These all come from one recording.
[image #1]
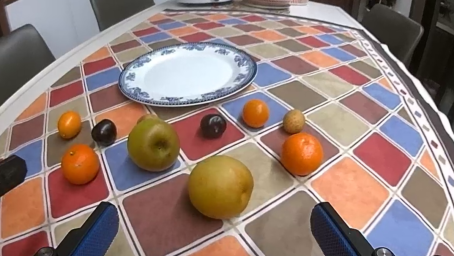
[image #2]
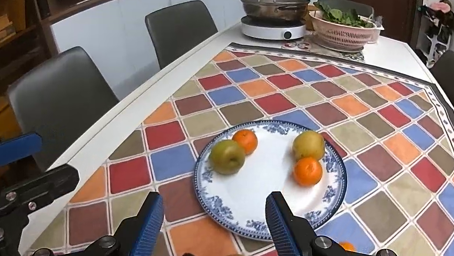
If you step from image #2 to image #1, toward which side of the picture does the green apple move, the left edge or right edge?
left edge

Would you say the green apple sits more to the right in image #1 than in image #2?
no

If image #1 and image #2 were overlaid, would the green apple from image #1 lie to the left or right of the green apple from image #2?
left

